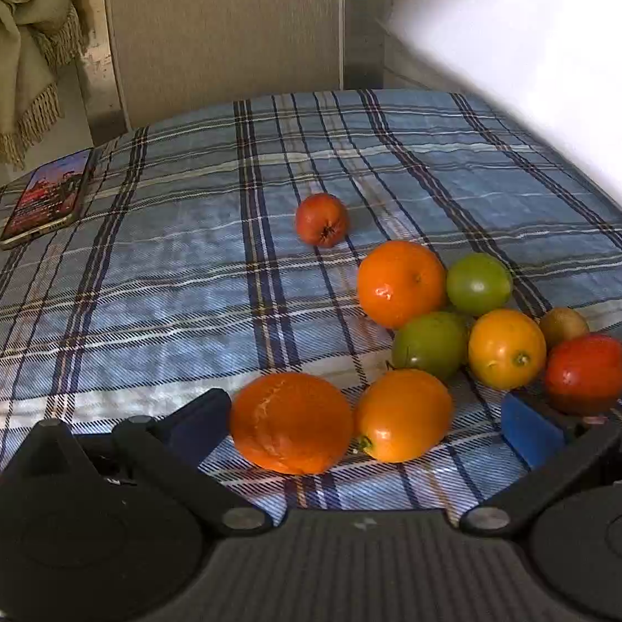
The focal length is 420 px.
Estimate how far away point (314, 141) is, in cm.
34.8
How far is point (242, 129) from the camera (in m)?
0.354
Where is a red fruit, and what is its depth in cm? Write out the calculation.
Location: (323, 219)
Edges: (294, 220), (348, 220)
Size in pixels = 348 - 294 = 54 px
Physical size ~ 2.9 cm
Depth = focal length * physical size / size in pixels = 420 * 2.9 / 54 = 22.6 cm
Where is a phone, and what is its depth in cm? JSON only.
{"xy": [49, 204], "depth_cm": 26.9}
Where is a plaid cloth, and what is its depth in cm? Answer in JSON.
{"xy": [184, 284], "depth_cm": 20.6}
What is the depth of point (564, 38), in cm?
31.1
